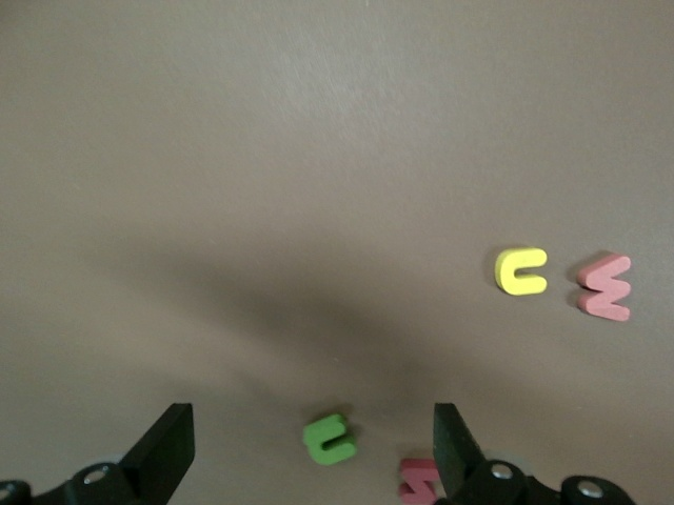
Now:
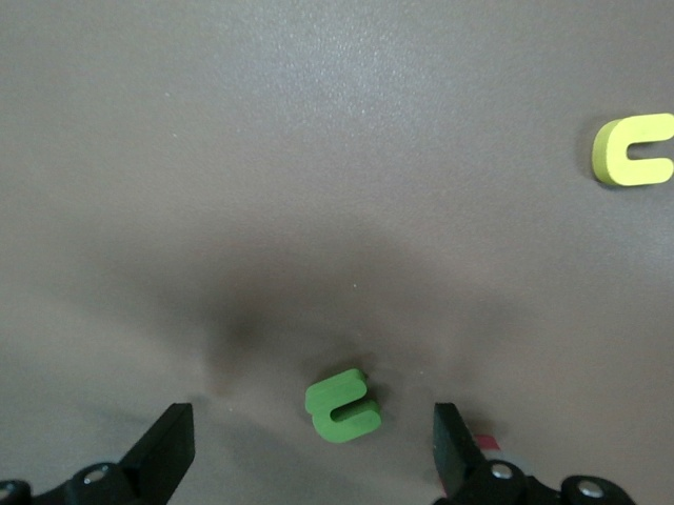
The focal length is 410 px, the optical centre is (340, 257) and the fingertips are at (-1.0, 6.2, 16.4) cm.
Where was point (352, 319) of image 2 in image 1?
[335, 381]
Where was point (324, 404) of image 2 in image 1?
[316, 438]
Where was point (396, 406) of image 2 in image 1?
[367, 440]
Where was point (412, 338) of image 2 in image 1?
[376, 393]
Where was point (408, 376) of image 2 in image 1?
[374, 419]
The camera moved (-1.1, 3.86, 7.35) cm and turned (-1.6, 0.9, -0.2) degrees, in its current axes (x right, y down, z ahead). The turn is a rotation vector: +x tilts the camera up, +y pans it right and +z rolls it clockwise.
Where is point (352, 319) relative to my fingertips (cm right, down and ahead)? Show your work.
In image 1: (335, 381)
Lens distortion: small
Without the rotation = (335, 381) rotated by (1.6, -0.9, 0.2) degrees = (328, 369)
Parallax in y = 369 - 319 = 50 px
Pixels from centre = 369 - 257 = 112 px
Depth = (focal length * move down - pixels from centre * move ahead) / parallax = (410 * 3.86 - 112 * 7.35) / 50 = (1582.6 - 823.2) / 50 = 759.4 / 50 = 15.2 cm
Right of the camera = (x - centre x) * depth / focal length = (352 - 340) * 15.2 / 410 = 0.4 cm
Down from the camera = (y - centre y) * depth / focal length = (319 - 257) * 15.2 / 410 = 2.3 cm
From the fingertips = (right, down, depth) - fingertips = (0.4, 2.3, 15.2) - (-1.0, 6.2, 16.4) = (1.4, -3.9, -1.2) cm
Between the fingers? no
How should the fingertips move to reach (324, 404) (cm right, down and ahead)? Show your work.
In image 1: (316, 438)
Lens distortion: small, but the parallax is too slight for a reliable depth
Depth ≈ 15.4 cm
Right of the camera = (x - centre x) * depth / focal length = (324 - 340) * 15.4 / 410 = -0.6 cm
Down from the camera = (y - centre y) * depth / focal length = (404 - 257) * 15.4 / 410 = 5.5 cm
From the fingertips = (right, down, depth) - fingertips = (-0.6, 5.5, 15.4) - (-1.0, 6.2, 16.4) = (0.4, -0.7, -1.0) cm
Between the fingers? yes
